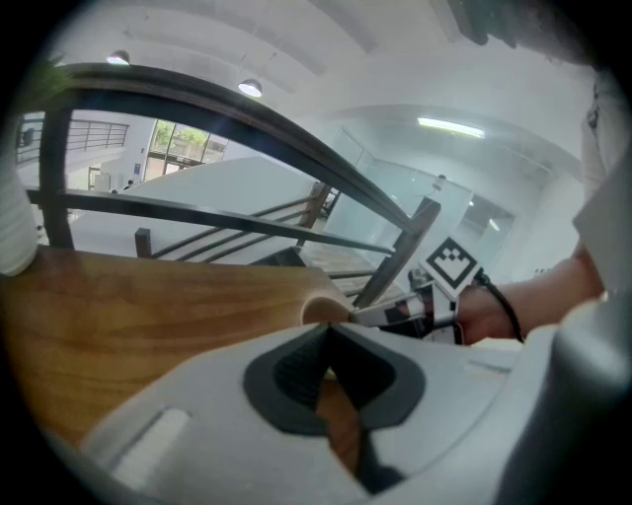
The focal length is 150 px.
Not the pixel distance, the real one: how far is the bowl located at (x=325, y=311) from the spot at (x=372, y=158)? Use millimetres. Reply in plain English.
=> Straight-line distance, the bowl located at (x=325, y=311) to the spot at (x=372, y=158): 4484 millimetres.
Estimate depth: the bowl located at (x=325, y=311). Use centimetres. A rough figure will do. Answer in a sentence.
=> Seen from the camera, the bowl located at (x=325, y=311) lies at a depth of 22 centimetres.
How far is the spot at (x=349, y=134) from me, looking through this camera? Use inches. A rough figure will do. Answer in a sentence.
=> The estimated depth of the spot at (x=349, y=134) from the camera is 115 inches.
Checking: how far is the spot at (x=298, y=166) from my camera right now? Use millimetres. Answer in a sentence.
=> The distance between the lens and the spot at (x=298, y=166) is 318 millimetres.
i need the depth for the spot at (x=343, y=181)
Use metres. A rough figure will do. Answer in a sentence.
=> The camera sees the spot at (x=343, y=181) at a depth of 0.41 metres.
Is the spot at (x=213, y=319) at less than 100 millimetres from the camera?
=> No
